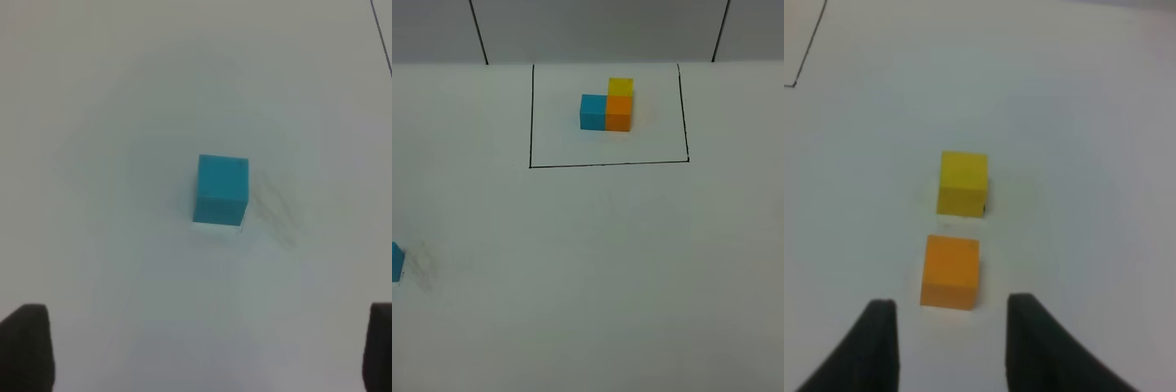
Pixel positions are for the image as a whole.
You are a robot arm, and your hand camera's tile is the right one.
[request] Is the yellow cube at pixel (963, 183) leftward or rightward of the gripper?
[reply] right
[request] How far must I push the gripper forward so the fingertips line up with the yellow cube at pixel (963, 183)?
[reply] ~275 mm
